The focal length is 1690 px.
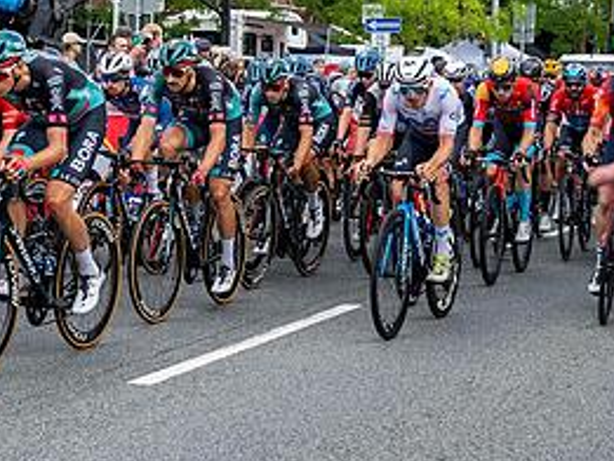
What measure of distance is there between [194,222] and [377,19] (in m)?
23.8

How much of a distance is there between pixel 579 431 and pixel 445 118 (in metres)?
4.78

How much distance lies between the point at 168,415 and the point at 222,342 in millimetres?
2448

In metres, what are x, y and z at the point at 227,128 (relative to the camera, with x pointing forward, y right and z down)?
(12.18, -0.58, -0.74)

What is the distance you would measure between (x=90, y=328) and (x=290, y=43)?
167ft

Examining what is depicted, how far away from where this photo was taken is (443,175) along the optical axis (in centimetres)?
1203

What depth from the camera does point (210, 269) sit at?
40.8 ft

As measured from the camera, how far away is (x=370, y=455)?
24.1ft

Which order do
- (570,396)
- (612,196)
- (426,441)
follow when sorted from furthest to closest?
(570,396) > (426,441) > (612,196)

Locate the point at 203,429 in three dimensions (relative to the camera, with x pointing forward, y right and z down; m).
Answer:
(7.75, -0.48, 0.91)

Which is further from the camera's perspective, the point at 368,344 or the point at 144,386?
the point at 368,344

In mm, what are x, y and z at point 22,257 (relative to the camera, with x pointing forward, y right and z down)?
(9419, -1600, 153)

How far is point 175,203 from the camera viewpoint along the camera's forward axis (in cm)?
1188

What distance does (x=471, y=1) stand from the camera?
56168 mm

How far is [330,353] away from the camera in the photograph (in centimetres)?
1020

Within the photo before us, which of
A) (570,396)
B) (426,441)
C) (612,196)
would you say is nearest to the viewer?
(612,196)

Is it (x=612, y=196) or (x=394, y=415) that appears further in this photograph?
(x=394, y=415)

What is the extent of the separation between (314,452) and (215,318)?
439cm

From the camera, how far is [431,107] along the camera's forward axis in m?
12.6

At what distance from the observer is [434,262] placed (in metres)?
11.8

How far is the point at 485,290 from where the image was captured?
46.5 feet

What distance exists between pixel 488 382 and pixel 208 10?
34.7 m
